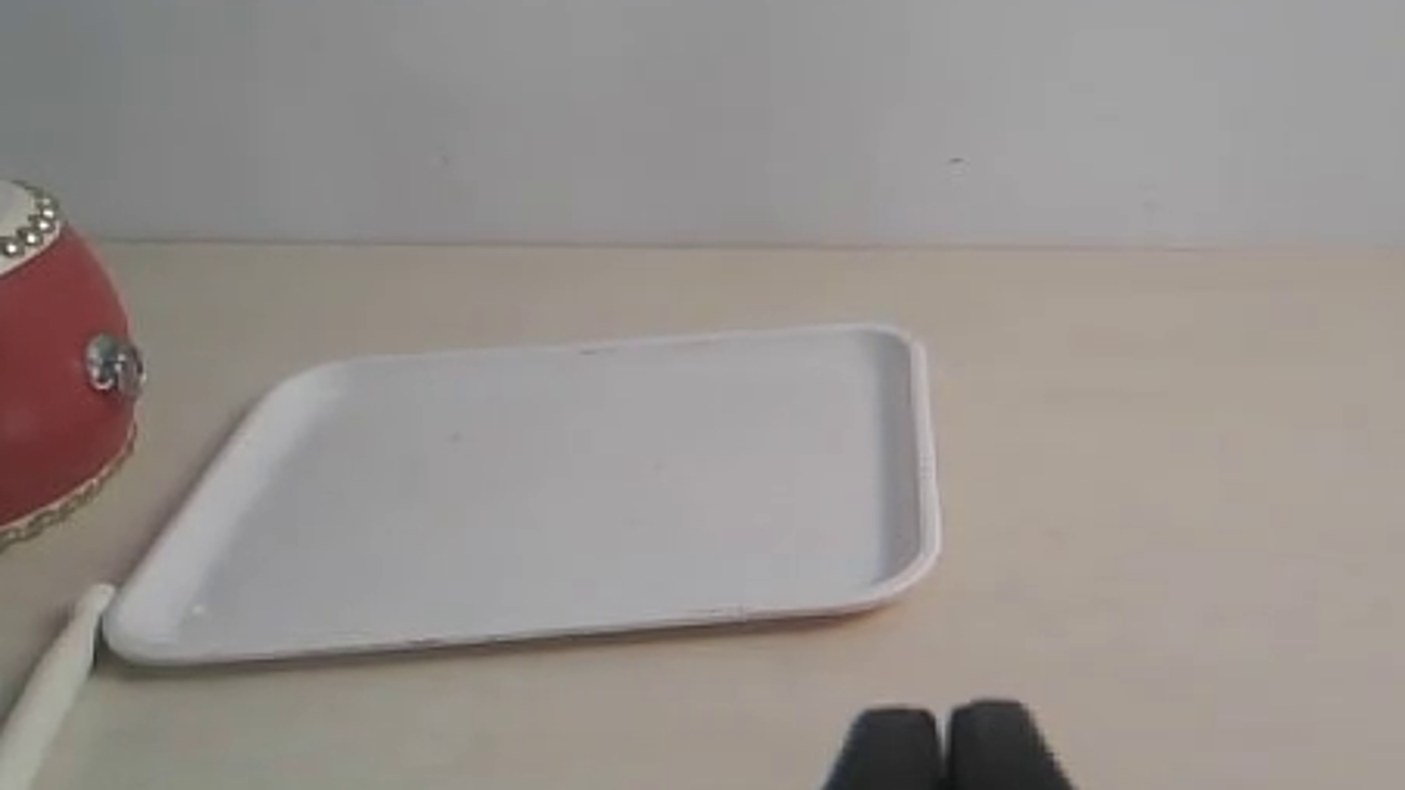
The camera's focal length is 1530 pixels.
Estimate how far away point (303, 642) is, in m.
0.476
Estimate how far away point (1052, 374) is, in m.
0.609
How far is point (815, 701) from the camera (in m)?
0.442
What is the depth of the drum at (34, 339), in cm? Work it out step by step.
True span ≈ 12.3 cm
Opposite edges: (34, 188), (34, 533)
Apparent span = 533 - 188 = 345 px
Depth = focal length * true span / apparent span = 1530 * 12.3 / 345 = 54.5 cm
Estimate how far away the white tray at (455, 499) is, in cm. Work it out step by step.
True span ≈ 26.4 cm
Opposite edges: (180, 518), (930, 465)
Apparent span = sqrt((930 - 180)^2 + (518 - 465)^2) = 752 px
Depth = focal length * true span / apparent span = 1530 * 26.4 / 752 = 53.7 cm
